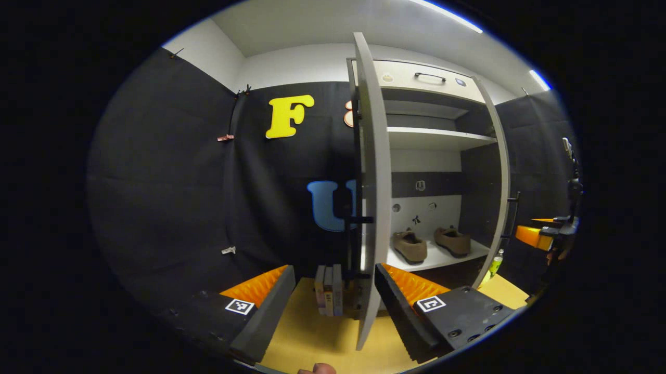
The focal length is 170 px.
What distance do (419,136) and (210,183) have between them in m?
0.994

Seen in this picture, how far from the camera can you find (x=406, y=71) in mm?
399

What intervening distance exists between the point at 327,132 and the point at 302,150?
0.635 feet

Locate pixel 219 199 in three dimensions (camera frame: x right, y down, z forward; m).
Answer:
(-0.641, 0.075, 0.791)

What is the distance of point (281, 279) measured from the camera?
0.112m

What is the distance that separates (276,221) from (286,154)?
466 mm

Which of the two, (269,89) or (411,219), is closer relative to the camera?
(411,219)

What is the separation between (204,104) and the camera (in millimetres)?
613

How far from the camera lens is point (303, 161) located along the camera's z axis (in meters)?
0.954

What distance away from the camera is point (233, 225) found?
0.845m

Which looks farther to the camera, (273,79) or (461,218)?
(273,79)

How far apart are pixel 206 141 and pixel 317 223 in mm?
852

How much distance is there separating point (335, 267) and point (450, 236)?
0.513 metres

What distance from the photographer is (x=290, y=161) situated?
0.955 meters

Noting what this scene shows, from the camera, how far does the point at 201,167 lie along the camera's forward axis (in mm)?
658

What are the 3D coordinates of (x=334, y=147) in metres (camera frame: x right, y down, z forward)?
(0.014, -0.271, 0.944)

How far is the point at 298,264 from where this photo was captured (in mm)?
971

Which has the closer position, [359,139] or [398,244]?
[359,139]

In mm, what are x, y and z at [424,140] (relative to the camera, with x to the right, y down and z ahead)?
(327, -192, 505)

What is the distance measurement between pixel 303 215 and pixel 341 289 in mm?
547

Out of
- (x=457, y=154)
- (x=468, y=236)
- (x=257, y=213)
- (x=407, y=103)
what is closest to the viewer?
(x=468, y=236)

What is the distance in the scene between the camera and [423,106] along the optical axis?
529 millimetres

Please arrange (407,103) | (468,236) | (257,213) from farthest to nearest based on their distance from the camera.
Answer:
(257,213)
(407,103)
(468,236)
